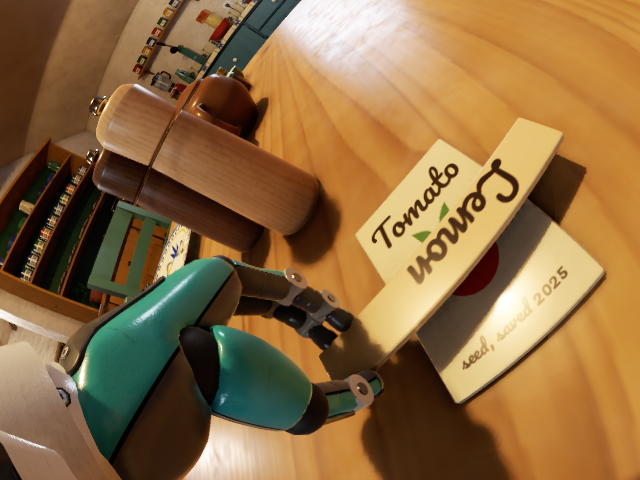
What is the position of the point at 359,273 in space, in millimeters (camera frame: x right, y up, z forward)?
(22, -19, 167)

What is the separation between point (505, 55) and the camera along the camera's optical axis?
13.1 centimetres

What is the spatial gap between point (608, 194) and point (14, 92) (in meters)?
3.003

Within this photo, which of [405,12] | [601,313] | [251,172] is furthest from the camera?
[405,12]

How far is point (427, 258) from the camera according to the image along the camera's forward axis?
10.3 cm

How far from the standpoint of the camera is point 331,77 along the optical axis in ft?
0.984

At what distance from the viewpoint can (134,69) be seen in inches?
85.22

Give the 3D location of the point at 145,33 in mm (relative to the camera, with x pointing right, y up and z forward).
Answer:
(-1637, 1937, 2001)

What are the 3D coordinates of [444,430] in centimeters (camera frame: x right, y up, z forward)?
(5.0, -7.7, 9.6)

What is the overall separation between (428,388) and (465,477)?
0.043 meters

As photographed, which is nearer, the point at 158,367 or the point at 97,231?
the point at 158,367

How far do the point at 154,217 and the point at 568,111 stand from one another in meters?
1.285

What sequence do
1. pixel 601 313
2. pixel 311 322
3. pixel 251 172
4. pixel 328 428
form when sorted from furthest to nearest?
pixel 251 172 → pixel 328 428 → pixel 311 322 → pixel 601 313

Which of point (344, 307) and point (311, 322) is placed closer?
point (311, 322)

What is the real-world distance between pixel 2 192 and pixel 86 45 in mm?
1483

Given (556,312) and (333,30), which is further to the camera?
(333,30)

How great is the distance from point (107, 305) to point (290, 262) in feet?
6.327

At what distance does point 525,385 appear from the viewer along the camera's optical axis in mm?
81

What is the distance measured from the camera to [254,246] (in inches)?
11.17

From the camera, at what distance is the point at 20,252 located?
1.456 metres

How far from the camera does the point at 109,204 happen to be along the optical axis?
7.830 ft

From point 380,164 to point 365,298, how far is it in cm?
8.6

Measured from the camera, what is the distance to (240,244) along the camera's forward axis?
0.907 ft
